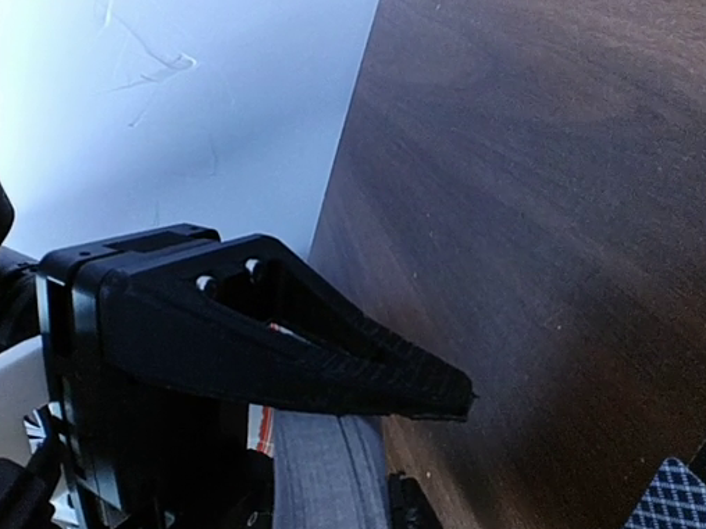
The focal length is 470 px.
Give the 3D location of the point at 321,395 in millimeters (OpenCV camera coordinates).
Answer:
(-6, 27, 94)

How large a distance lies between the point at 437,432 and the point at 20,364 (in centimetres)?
14.1

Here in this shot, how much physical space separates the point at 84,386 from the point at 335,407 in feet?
0.190

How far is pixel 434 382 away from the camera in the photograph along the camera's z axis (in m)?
0.103

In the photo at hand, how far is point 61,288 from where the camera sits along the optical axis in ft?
0.306

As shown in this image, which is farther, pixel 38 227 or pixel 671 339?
pixel 38 227

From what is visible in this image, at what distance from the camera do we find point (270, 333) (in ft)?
0.304

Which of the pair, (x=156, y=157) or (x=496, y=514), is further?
(x=156, y=157)

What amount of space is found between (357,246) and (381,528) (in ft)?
0.696

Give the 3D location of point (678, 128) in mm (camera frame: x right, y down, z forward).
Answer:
(72, -29, 83)

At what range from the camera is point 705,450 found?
0.067 meters

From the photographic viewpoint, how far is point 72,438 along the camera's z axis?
101 millimetres

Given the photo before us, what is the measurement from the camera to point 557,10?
0.123 meters

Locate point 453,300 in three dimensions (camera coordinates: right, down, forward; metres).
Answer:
(0.037, 0.013, 0.171)

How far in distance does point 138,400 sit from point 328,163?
35.4 centimetres

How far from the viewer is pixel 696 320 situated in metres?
0.077

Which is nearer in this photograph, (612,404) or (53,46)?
(612,404)

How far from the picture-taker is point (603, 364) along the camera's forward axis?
0.327 feet

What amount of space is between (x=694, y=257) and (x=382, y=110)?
0.692 ft

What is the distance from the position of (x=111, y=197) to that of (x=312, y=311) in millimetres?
374

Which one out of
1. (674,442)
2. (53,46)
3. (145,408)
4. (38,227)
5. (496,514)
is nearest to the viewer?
(674,442)

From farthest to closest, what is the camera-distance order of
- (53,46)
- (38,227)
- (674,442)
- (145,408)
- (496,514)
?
(38,227) → (53,46) → (496,514) → (145,408) → (674,442)

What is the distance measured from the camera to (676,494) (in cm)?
6.8
